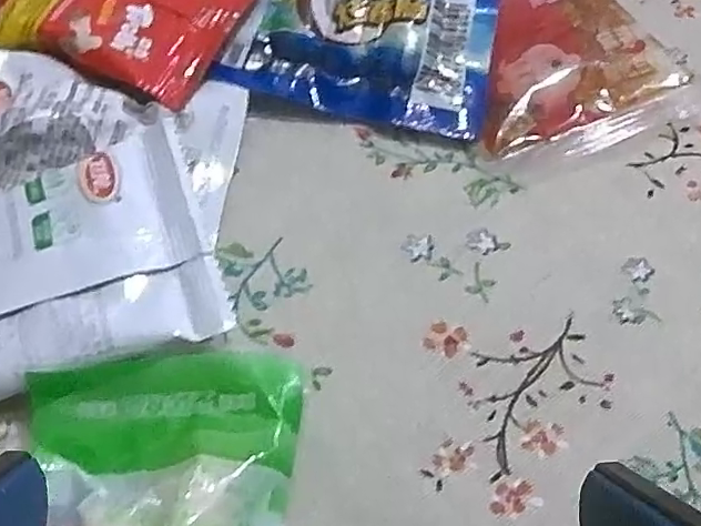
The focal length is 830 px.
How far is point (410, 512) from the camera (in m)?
0.191
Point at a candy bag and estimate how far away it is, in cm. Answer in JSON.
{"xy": [373, 26], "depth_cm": 24.9}
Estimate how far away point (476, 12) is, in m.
0.252
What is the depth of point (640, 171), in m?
0.249
